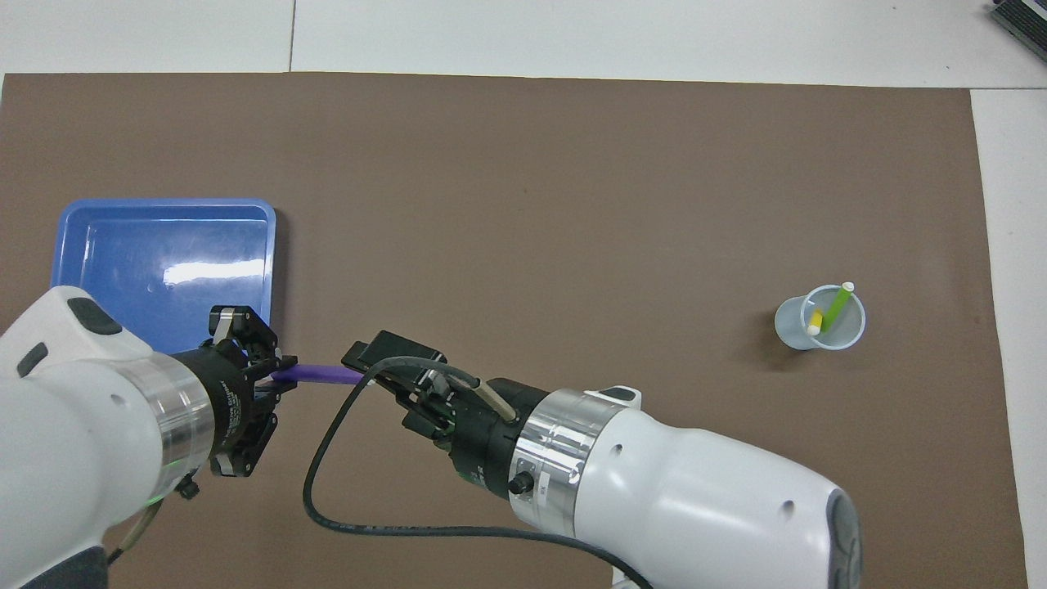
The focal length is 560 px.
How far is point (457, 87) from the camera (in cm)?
93.0
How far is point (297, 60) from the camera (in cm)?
93.0
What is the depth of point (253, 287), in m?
0.866
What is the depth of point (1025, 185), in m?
0.919
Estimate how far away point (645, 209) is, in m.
0.903
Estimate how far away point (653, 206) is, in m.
0.902
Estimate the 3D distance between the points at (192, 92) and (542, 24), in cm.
59.3
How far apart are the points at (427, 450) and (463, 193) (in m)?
0.406
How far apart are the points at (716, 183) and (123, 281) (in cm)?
95.6
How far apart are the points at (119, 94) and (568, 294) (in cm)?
81.3
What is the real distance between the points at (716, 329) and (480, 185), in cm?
44.0
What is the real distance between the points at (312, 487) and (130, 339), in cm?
57.8
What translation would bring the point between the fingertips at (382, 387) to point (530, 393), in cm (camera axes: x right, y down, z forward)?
12.3, -1.3, -10.1
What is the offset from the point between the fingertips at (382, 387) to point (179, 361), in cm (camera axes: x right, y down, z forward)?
-9.3, -3.7, -12.7
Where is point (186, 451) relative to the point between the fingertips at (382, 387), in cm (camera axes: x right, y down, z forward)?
-6.5, 0.7, -16.6
